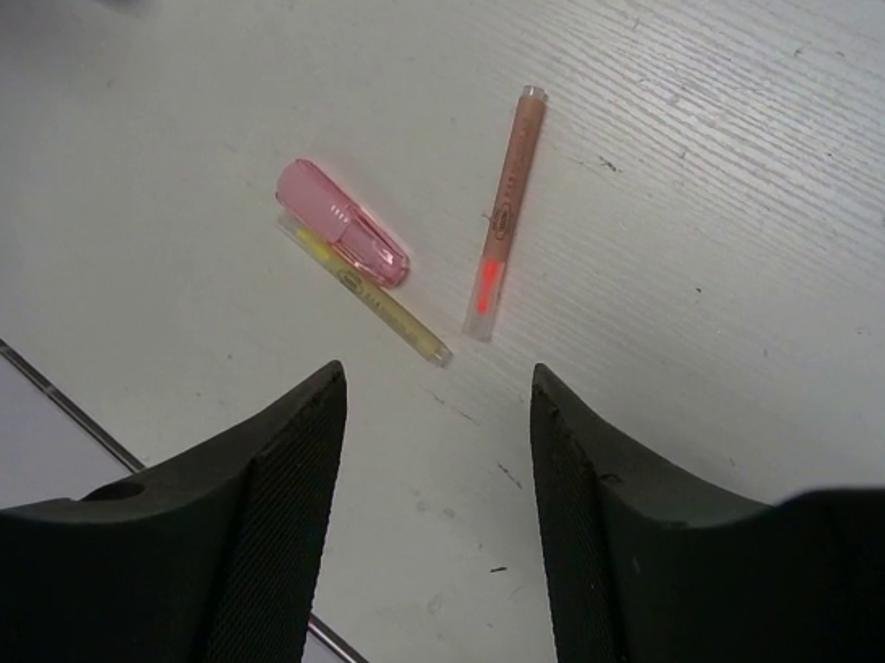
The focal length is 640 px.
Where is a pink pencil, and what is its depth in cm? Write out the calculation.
Pixel: (500, 218)
Edges: (475, 337), (535, 88)
Apparent size = √((535 − 475)² + (337 − 88)²) = 256 px
Actual size ≈ 11.9 cm
Distance = focal length × actual size ÷ apparent size = 640 × 11.9 ÷ 256 = 29.8 cm
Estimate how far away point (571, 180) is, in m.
0.288
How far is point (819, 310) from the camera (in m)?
0.255
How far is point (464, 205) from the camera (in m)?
0.309
